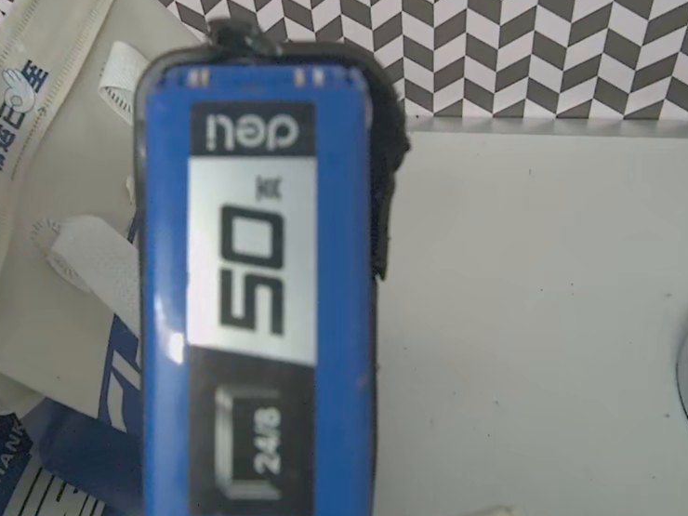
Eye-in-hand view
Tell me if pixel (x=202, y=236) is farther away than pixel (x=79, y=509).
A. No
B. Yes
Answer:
A
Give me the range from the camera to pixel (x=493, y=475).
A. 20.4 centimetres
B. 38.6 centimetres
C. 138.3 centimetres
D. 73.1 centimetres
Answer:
B
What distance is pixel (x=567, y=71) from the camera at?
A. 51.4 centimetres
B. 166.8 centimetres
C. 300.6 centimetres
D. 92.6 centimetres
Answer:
A
